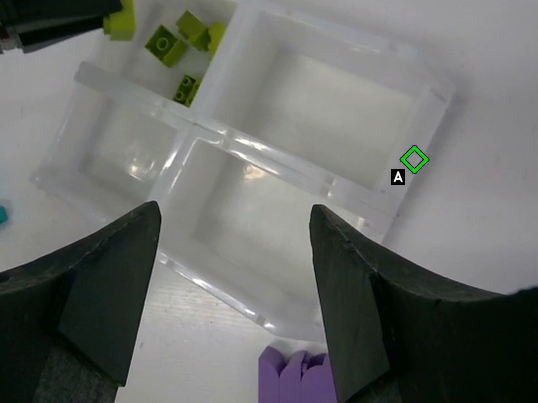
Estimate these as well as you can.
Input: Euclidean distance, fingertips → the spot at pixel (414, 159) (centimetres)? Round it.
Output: 22 centimeters, roughly.
